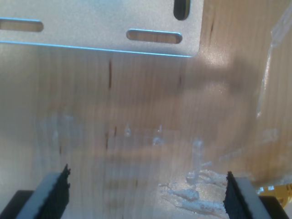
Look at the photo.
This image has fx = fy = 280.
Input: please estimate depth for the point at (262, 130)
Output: 0.176 metres
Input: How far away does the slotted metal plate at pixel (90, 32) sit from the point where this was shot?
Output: 0.156 metres
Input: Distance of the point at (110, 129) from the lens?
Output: 0.169 metres
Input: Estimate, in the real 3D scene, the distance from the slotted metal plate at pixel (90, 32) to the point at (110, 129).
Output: 0.058 metres
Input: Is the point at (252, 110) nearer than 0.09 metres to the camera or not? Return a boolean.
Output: false
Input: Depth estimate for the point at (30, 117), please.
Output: 0.166 metres
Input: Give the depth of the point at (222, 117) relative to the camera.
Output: 0.173 metres
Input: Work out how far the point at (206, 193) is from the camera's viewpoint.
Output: 0.179 metres
